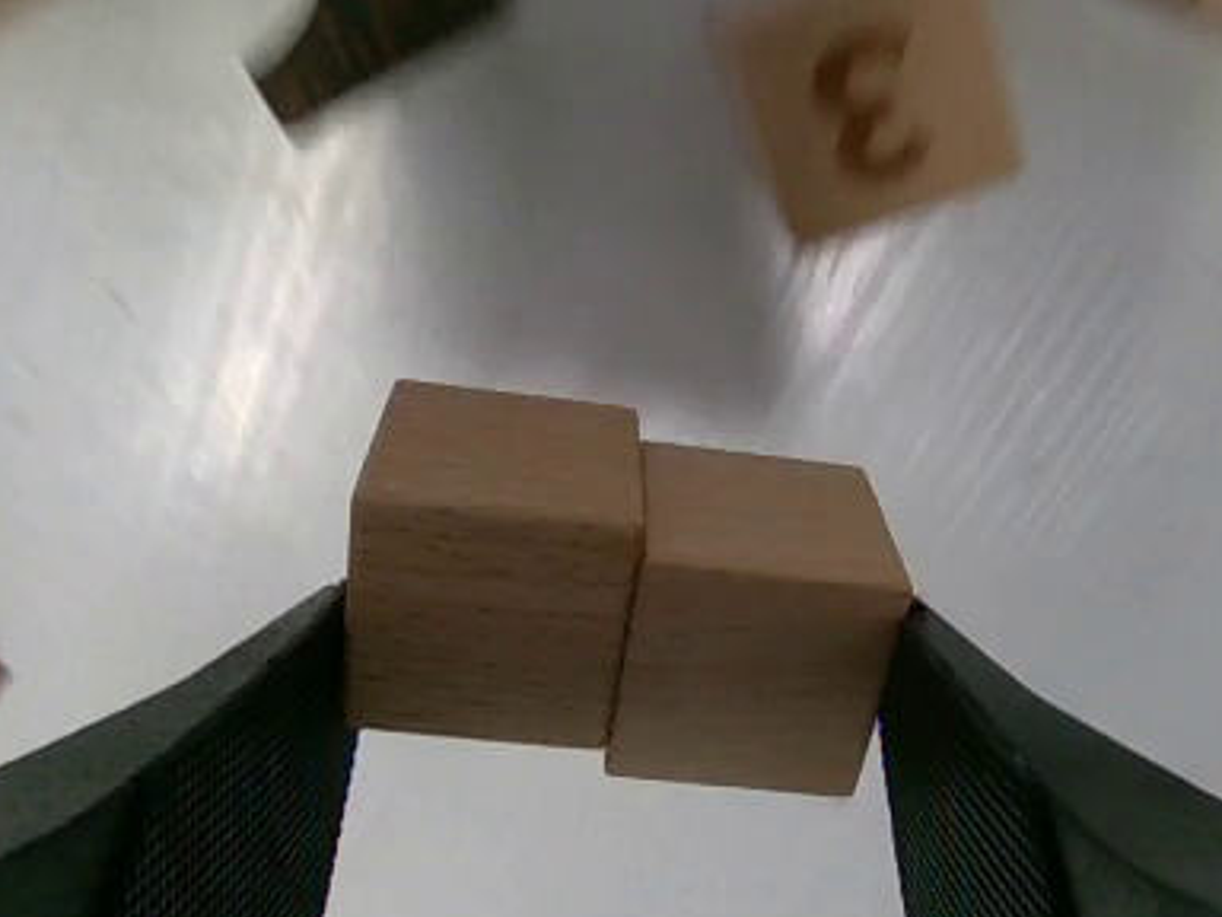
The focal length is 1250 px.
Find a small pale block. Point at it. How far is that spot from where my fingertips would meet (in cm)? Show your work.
Where the fingertips would meet: at (620, 611), depth: about 14.9 cm
Small pale block: at (778, 597), depth: about 13.4 cm
Forward = object depth - fingertip depth = 13.4 - 14.9 = -1.5 cm
Right of the fingertips: about 1.7 cm
Down from the fingertips: about -0.3 cm
Distance = sqrt(forward^2 + right^2 + down^2) = sqrt((-1.5)^2 + 1.7^2 + (-0.3)^2) = 2.3 cm
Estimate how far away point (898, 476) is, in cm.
20.1
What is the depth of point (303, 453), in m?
0.194
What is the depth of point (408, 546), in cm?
13.0
